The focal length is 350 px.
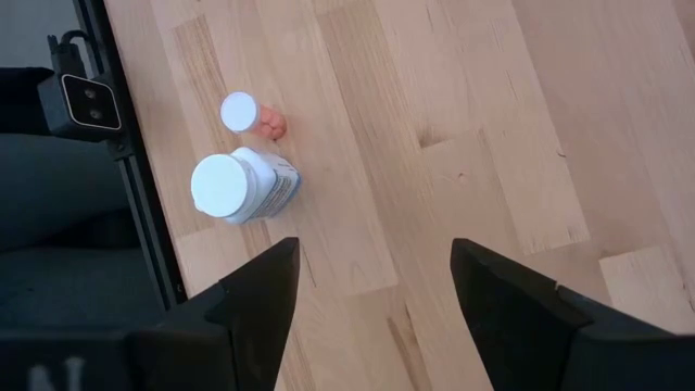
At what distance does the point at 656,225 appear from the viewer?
24.3 centimetres

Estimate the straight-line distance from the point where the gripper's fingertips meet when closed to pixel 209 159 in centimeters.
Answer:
14.8

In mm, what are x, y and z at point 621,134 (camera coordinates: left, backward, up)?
(-195, -246, 44)

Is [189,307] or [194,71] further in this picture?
[194,71]

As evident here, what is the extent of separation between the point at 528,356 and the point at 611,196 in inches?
9.36

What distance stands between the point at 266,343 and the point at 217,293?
0.052 ft

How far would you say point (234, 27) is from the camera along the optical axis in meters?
0.301

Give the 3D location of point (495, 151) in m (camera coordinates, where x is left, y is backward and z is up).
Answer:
(-0.112, -0.263, 0.033)

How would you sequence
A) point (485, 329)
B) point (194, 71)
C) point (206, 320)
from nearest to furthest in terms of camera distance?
point (206, 320) → point (485, 329) → point (194, 71)

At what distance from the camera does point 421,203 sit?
0.274 metres

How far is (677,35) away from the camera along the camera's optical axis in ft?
0.780

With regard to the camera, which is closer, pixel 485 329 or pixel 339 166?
pixel 485 329

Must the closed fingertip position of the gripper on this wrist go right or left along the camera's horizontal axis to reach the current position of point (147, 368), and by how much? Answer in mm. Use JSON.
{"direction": "left", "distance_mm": 32}

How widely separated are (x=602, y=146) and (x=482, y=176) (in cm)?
8.4

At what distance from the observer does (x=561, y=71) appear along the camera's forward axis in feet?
0.828

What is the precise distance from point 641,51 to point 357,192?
22.4cm

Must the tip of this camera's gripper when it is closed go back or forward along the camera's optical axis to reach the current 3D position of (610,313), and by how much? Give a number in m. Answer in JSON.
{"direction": "back", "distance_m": 0.047}

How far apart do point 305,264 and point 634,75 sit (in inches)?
11.05

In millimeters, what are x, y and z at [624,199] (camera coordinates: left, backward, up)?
(-198, -247, -2)

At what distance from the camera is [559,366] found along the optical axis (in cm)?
6.1

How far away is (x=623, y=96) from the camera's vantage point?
9.64 inches

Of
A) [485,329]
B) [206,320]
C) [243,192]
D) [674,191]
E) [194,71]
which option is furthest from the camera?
[194,71]

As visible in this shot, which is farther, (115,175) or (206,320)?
(115,175)

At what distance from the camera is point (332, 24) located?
284mm

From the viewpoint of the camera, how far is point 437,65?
0.269 meters

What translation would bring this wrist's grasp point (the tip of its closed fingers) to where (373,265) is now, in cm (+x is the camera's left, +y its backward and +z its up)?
(-1.0, -17.4, -3.8)

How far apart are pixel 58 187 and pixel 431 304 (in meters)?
0.376
